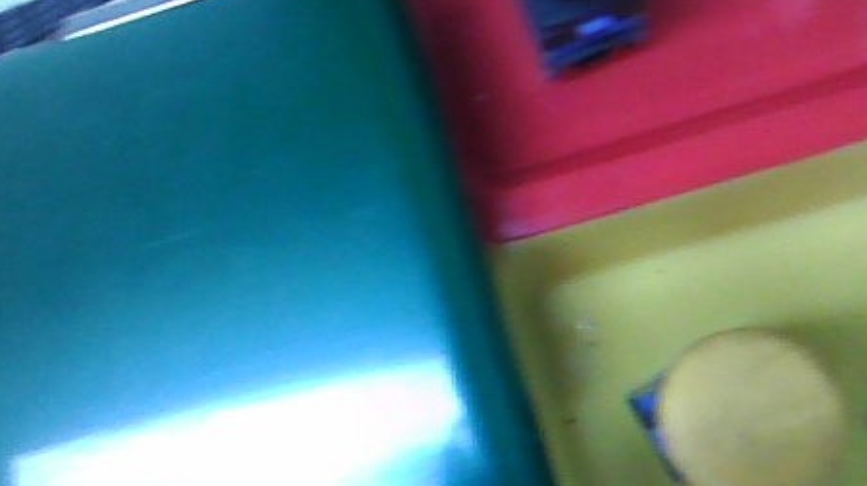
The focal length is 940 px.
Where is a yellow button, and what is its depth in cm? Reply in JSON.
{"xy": [748, 412], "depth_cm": 20.0}
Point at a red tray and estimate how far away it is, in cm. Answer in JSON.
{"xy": [762, 70], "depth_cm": 27.4}
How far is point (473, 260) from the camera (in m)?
0.219
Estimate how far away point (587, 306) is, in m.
0.280
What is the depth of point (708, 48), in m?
0.276
